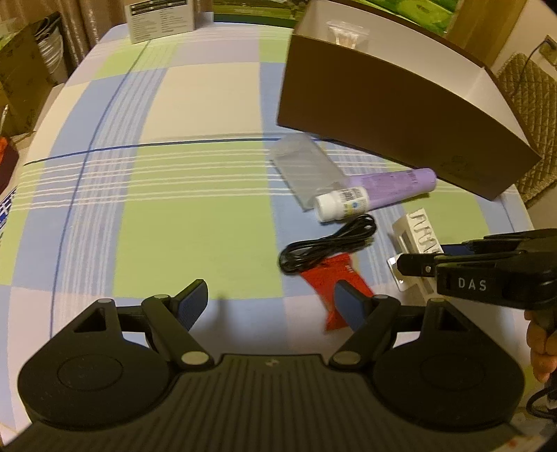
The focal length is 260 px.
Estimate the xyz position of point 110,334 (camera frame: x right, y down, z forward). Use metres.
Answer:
(-0.049, 0.034, 0.063)

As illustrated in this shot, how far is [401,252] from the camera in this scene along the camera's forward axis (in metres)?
0.236

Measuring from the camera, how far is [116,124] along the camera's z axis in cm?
27.5

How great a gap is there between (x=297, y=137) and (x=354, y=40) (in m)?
0.255

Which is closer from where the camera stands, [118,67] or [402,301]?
[402,301]

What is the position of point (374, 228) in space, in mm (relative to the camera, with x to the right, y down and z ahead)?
(91, 6, 220)

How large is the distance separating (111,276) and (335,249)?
0.646 feet

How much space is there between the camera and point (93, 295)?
18.5 cm

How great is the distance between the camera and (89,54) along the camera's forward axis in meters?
0.357

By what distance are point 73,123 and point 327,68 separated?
13.40 inches

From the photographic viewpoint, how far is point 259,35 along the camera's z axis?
0.405m

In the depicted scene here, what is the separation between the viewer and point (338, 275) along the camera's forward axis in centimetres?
21.0

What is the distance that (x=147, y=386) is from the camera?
4.6 centimetres

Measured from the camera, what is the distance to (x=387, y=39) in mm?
335

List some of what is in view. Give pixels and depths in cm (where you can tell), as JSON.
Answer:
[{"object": "clear plastic cup", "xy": [304, 167]}, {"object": "small clear plastic bag", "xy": [344, 33]}, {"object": "lilac squeeze tube", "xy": [393, 187], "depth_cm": 24.9}, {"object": "crumpled red foil packet", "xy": [334, 282]}, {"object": "printed label", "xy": [346, 202], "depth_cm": 22.4}, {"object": "coiled black cable", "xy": [327, 245]}]

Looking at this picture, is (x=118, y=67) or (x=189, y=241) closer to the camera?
(x=189, y=241)

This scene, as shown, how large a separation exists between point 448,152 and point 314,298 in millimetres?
229

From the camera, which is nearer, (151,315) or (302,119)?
(151,315)
